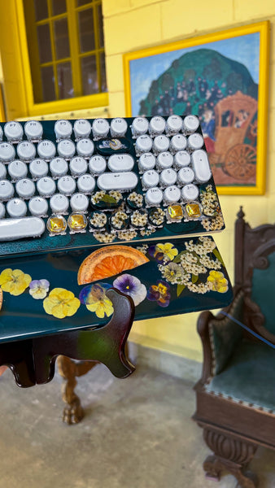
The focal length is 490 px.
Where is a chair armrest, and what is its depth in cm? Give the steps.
Location: (220, 337)
Edges: (204, 382), (238, 289)
Apparent size = sqrt((238 - 204)**2 + (382 - 289)**2) = 99 px
True size ~ 40.0 cm
Distance from the camera = focal length * true size / apparent size = 490 * 40.0 / 99 = 198.0 cm
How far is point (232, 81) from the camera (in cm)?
218.3
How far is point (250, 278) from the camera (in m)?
2.237
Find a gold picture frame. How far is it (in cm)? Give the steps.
Location: (220, 84)
Edges: (169, 44), (264, 192)
Apparent size = sqrt((264 - 169)**2 + (192 - 44)**2) = 176 px
True size ~ 80.0 cm
Distance from the camera = focal length * true size / apparent size = 490 * 80.0 / 176 = 222.7 cm
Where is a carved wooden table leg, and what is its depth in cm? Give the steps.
Location: (70, 385)
Edges: (72, 360), (72, 423)
Apparent size = 423 - 360 = 63 px
True size ~ 30.5 cm
Distance from the camera = focal length * true size / apparent size = 490 * 30.5 / 63 = 237.2 cm
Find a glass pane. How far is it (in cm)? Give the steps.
Location: (86, 30)
Edges: (86, 51), (87, 8)
Apparent size = sqrt((87 - 86)**2 + (51 - 8)**2) = 43 px
True size ~ 24.6 cm
Distance from the camera = focal length * true size / apparent size = 490 * 24.6 / 43 = 280.3 cm
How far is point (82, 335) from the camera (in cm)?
121.2
